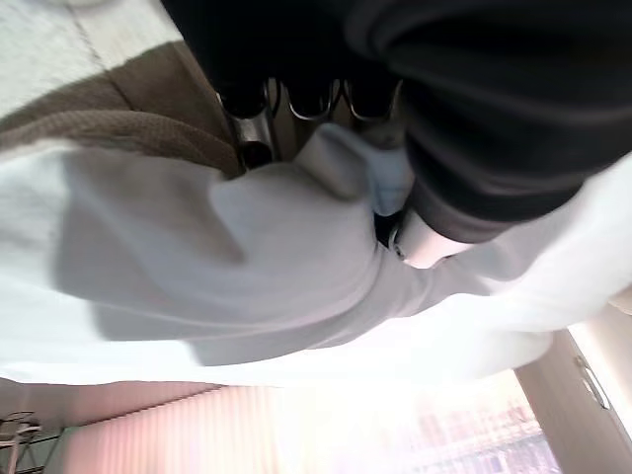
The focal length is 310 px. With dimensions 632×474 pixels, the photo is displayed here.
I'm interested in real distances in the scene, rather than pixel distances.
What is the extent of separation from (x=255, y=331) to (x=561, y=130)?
0.096 metres

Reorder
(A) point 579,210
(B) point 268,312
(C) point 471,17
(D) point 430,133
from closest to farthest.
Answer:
(C) point 471,17
(D) point 430,133
(B) point 268,312
(A) point 579,210

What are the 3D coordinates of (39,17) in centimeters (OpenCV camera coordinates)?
(-8.3, -7.0, 8.8)

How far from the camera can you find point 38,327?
0.371 ft

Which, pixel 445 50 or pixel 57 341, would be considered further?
pixel 57 341

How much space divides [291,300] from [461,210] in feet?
0.182

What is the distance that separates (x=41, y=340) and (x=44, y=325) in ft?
0.034

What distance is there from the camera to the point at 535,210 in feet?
0.261

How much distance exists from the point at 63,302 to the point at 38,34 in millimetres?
82

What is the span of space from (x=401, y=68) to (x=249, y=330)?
0.276ft

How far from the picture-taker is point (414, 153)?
0.078m

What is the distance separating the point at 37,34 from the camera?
0.289 feet

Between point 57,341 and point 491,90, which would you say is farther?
point 57,341

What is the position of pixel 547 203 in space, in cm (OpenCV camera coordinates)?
(5.7, -1.3, 7.8)

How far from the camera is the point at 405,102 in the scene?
0.236ft

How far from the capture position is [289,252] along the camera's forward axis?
0.284ft

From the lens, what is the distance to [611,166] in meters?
0.067

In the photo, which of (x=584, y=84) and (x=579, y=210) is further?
(x=579, y=210)

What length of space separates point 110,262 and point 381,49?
9.0 cm

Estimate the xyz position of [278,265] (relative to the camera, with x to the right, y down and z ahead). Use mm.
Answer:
(-13, 3, 88)

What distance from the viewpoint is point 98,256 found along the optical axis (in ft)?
0.297

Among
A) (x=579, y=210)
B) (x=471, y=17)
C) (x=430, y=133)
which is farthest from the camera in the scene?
(x=579, y=210)

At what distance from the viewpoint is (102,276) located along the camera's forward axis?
0.092 m
